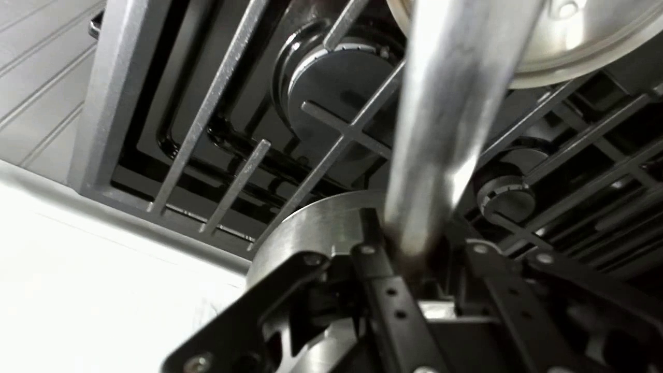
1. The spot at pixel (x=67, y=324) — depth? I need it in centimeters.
38.5
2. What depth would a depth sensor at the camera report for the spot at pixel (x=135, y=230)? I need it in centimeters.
45.0
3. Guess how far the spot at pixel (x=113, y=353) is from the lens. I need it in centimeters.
39.3
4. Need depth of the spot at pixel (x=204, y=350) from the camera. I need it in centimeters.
8.4
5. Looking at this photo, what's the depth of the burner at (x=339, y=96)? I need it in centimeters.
30.3
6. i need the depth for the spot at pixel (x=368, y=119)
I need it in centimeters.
28.6
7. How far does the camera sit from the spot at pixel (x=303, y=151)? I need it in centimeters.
34.5
